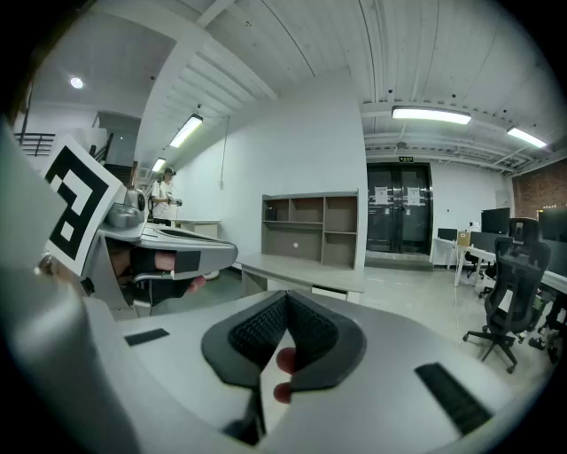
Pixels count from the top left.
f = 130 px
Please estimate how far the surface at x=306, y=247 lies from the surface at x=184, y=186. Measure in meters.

3.10 meters

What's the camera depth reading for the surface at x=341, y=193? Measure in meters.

0.93 meters

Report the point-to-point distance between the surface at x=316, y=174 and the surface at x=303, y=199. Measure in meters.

0.27 meters

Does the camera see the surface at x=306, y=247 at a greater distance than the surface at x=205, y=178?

No

